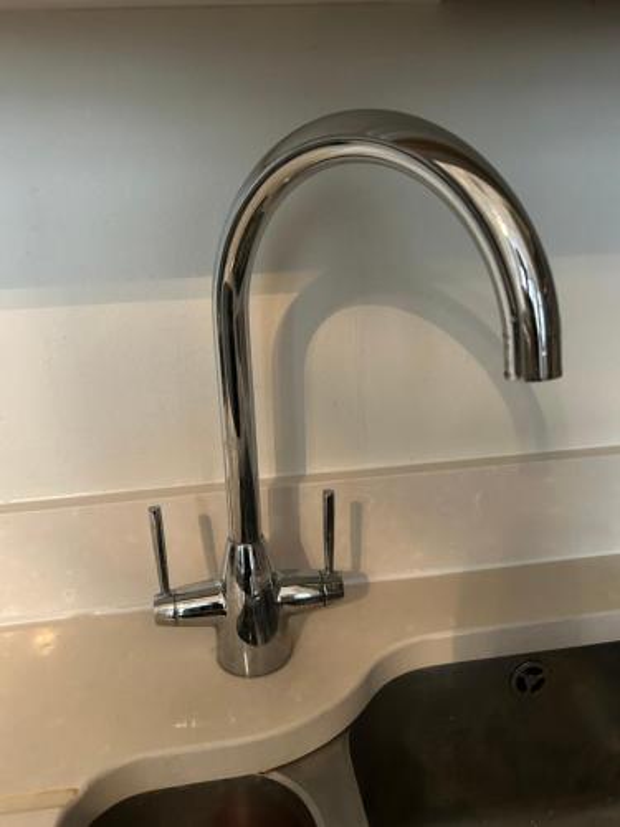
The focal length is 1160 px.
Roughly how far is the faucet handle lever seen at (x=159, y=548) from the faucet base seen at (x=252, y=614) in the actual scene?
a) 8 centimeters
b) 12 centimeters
a
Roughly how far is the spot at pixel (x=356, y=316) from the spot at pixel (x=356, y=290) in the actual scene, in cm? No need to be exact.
2 centimeters
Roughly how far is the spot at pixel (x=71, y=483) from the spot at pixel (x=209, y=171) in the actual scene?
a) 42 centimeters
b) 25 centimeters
b
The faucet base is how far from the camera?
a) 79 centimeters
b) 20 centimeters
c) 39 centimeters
a
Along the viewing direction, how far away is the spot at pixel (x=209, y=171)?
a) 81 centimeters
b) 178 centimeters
a
